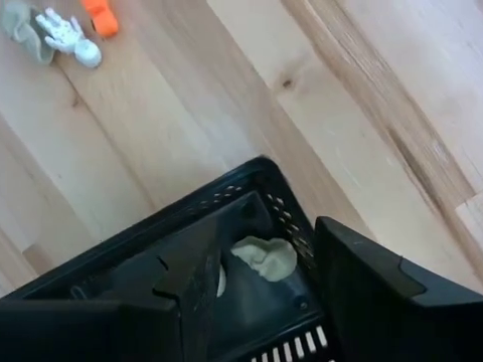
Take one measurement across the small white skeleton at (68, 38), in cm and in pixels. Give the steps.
Actual size ~ 1.7 cm
Edge pixels: (56, 49), (81, 29)
Size in pixels = sqrt((81 - 56)**2 + (49 - 29)**2) = 32 px
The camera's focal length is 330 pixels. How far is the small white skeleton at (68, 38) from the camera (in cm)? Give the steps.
Depth = focal length * actual size / size in pixels = 330 * 1.7 / 32 = 17.5 cm
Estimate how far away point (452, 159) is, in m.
0.175
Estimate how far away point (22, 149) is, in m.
0.195
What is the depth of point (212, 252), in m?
0.087
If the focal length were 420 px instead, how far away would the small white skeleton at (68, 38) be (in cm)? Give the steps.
Depth = focal length * actual size / size in pixels = 420 * 1.7 / 32 = 22.3 cm
